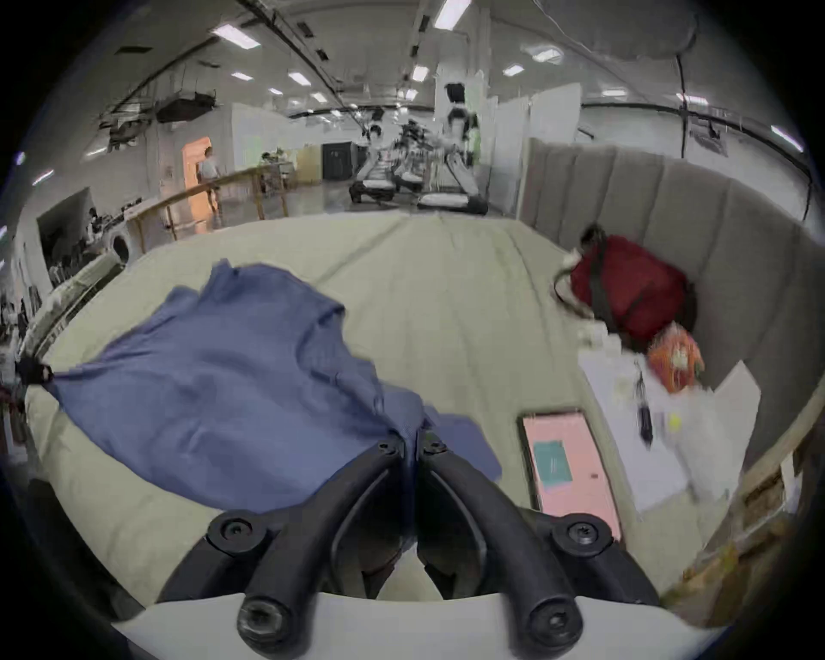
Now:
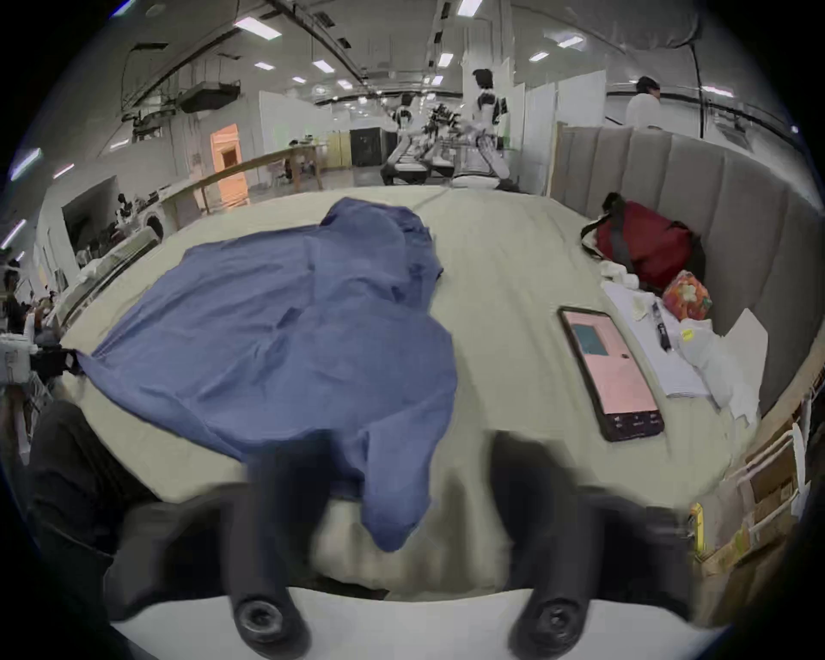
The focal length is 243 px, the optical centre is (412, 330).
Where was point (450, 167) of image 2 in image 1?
[418, 183]
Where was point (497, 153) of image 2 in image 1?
[466, 169]
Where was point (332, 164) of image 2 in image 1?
[303, 178]
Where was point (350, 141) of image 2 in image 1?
[322, 155]
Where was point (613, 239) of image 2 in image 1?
[592, 284]
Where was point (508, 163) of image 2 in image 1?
[478, 179]
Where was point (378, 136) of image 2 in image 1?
[349, 150]
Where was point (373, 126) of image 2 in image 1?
[345, 140]
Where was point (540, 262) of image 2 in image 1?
[503, 333]
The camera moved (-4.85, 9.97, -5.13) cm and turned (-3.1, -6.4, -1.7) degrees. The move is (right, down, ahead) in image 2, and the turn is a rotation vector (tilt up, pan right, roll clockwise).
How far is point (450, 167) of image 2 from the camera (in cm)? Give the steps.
In image 1: (418, 183)
Lens distortion: too large to triangulate
Depth ≈ 399.3 cm
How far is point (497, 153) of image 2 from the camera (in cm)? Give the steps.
In image 1: (466, 169)
Lens distortion: too large to triangulate
Depth ≈ 191.9 cm
